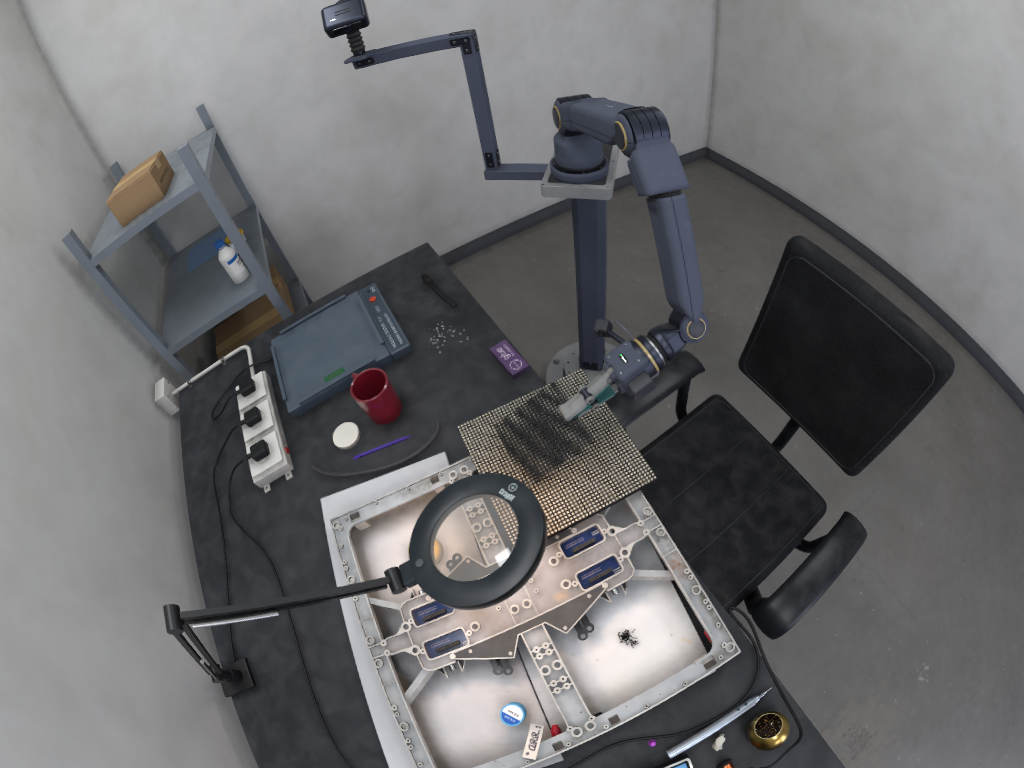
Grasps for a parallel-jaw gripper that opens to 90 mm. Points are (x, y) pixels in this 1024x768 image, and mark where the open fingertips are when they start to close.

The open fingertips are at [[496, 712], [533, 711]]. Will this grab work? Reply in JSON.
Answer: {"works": true}

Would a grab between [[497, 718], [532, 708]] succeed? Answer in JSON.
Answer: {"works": true}

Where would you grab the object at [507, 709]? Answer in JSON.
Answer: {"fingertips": [[502, 700], [526, 725]]}

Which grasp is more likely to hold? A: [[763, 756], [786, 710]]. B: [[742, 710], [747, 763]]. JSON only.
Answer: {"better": "A", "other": "slips"}

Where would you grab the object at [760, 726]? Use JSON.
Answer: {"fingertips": [[755, 754], [777, 705]]}

